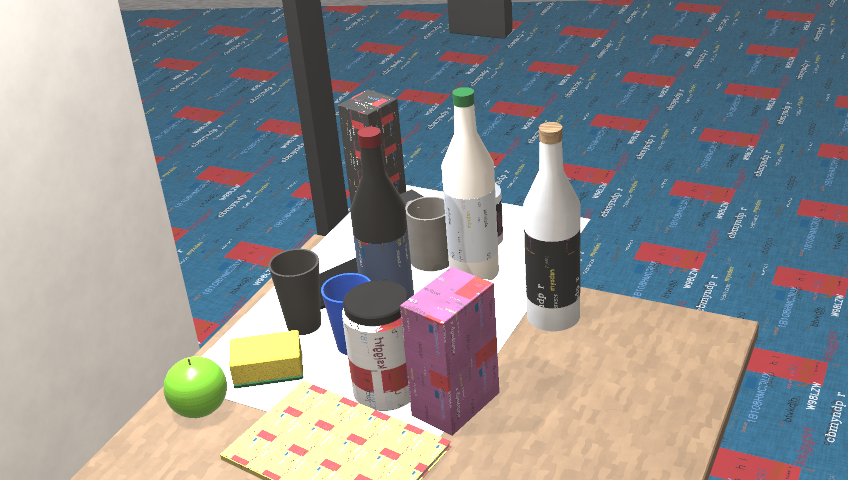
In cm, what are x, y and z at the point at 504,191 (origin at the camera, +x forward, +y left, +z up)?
(342.2, -25.3, 15.3)

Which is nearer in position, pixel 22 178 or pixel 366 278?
pixel 366 278

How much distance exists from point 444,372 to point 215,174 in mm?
2493

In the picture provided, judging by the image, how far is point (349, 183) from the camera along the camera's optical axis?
1.803m

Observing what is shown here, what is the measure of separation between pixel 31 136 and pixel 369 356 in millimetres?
653

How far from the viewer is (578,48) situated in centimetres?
433.7

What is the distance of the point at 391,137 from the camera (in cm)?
175.0

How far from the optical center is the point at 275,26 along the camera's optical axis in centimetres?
480.1

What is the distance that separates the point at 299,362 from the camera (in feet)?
4.808

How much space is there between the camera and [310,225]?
3.337 meters

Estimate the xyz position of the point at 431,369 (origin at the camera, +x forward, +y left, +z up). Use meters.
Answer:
(1.327, -0.009, -0.158)

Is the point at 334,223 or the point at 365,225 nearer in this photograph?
the point at 365,225

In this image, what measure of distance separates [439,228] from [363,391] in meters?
0.338

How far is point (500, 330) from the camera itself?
1540mm

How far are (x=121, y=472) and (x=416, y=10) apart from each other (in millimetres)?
3734

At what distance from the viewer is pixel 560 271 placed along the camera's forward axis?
147.7 cm

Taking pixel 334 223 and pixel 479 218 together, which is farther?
pixel 334 223
